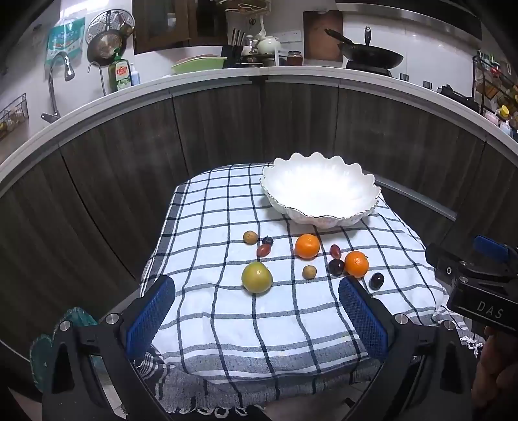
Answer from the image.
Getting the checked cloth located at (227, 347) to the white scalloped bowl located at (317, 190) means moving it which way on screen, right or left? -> right
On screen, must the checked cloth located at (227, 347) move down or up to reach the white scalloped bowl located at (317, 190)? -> up
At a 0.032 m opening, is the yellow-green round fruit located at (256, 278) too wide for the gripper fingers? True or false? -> true
